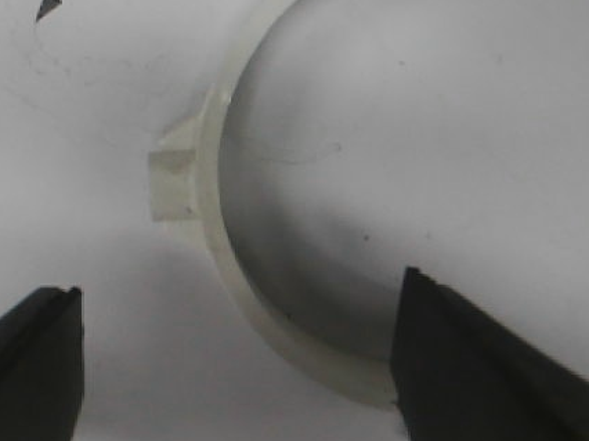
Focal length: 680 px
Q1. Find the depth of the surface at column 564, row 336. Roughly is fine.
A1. 8 inches.

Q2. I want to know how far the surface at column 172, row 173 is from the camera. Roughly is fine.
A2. 7 inches.

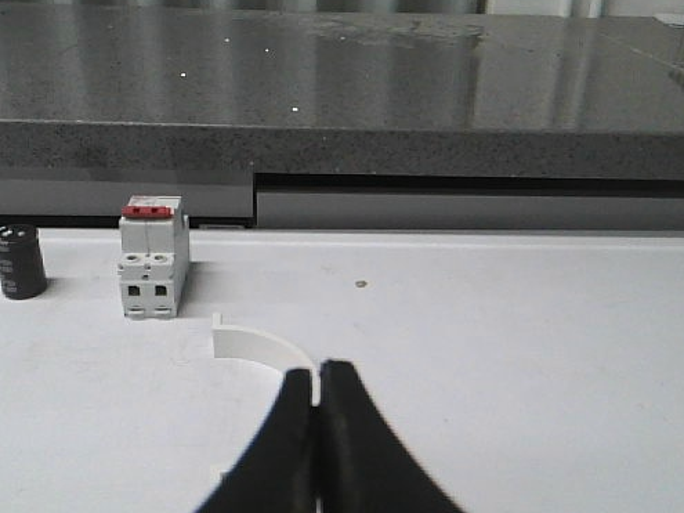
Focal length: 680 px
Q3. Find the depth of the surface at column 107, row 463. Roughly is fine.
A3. 14 inches.

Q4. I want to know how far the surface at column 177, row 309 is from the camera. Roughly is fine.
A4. 19 inches.

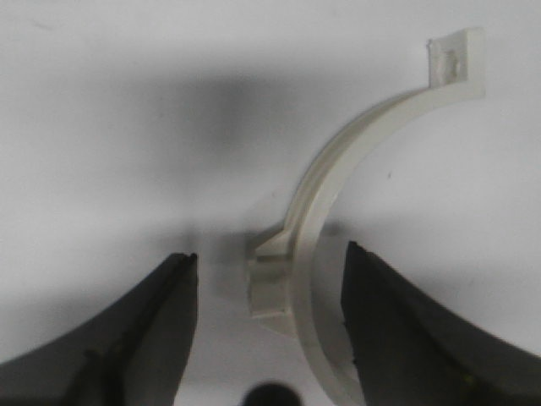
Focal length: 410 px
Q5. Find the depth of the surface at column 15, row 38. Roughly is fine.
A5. 5 inches.

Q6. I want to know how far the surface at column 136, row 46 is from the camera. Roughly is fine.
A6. 5 inches.

